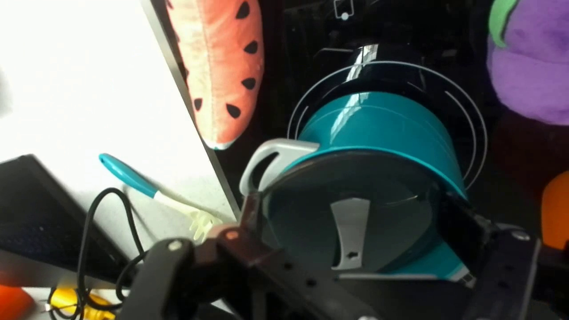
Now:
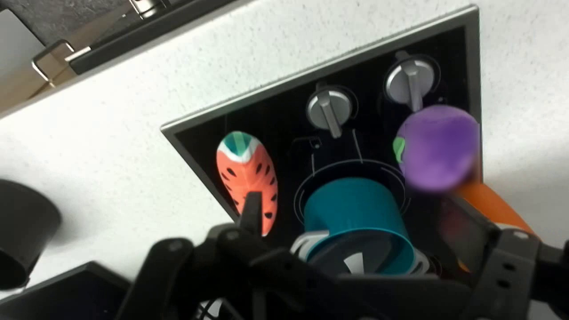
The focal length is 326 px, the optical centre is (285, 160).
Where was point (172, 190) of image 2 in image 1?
[121, 60]
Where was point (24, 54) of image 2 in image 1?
out of view
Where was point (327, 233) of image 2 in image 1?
[315, 147]
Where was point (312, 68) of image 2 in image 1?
out of view
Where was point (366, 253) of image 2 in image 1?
[378, 214]
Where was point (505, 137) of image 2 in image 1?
out of view
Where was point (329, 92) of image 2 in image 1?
out of view
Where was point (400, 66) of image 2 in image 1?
out of view
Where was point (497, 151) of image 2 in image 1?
out of view
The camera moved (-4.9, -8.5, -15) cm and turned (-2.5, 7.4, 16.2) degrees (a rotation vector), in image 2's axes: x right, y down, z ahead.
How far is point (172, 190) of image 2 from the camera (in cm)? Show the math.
In image 1: (121, 60)
Lens distortion: small
With the camera's turn undone = (121, 60) rotated by (2.5, -7.4, -16.2) degrees = (36, 96)
Shift in x = 36 − 172 = -136 px
Pixels from centre = 36 − 285 = -249 px
Depth = (focal length × move right − pixels from centre × move ahead) ÷ shift = (326 × (-4.9) − (-249) × (-15)) ÷ (-136) = (-1597.4 − 3735) ÷ (-136) = -5332.4 ÷ (-136) = 39.2 cm
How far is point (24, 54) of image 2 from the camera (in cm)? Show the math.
In image 1: out of view, so can't triangulate
Estimated depth ≈ 112.0 cm
